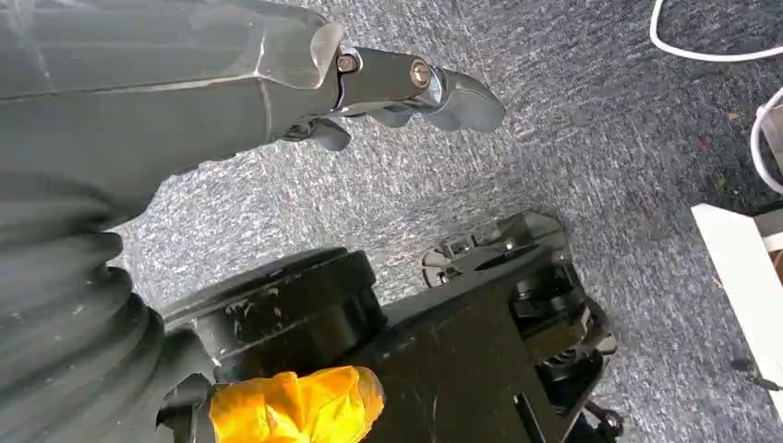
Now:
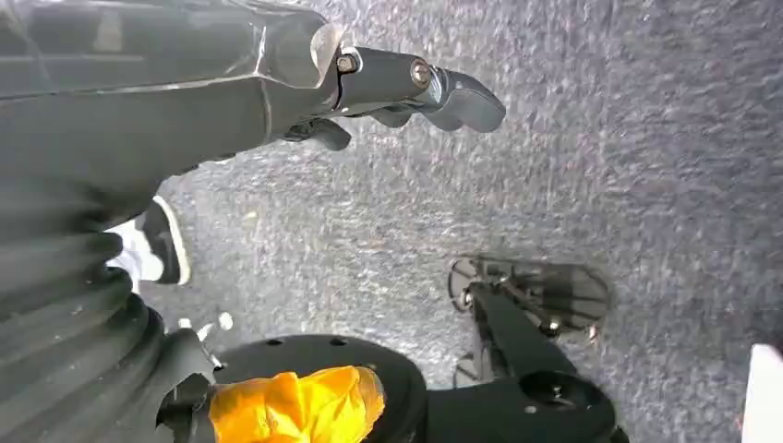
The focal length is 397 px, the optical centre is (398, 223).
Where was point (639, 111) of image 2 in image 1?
[512, 64]
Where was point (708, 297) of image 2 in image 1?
[637, 186]
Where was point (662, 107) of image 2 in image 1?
[527, 53]
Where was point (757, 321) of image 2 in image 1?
[683, 187]
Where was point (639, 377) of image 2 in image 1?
[622, 284]
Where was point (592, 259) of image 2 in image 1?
[534, 200]
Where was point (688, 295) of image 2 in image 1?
[622, 192]
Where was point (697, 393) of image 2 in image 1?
[673, 273]
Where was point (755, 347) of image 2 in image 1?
[693, 209]
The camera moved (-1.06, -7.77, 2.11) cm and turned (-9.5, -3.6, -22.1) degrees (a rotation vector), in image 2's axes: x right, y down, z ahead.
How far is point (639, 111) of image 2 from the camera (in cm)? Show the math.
Same point in image 1: (512, 64)
Lens distortion: small
With the camera's turn undone = (512, 64) rotated by (9.5, 3.6, 22.1) degrees = (619, 45)
Disparity in y = 45 − 111 = -66 px
Pixels from centre = 45 − 223 = -178 px
Depth = (focal length × move down − pixels from centre × move ahead) / disparity = (397 × (-7.77) − (-178) × 2.11) / (-66) = (-3084.69 − (-375.58)) / (-66) = -2709.11 / (-66) = 41.0 cm
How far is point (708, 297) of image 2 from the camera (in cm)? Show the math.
Same point in image 1: (637, 186)
Lens distortion: small
With the camera's turn undone = (637, 186) rotated by (9.5, 3.6, 22.1) degrees = (683, 221)
Disparity in y = 221 − 297 = -76 px
Pixels from centre = 221 − 223 = -2 px
Depth = (focal length × move down − pixels from centre × move ahead) / disparity = (397 × (-7.77) − (-2) × 2.11) / (-76) = (-3084.69 − (-4.22)) / (-76) = -3080.47 / (-76) = 40.5 cm
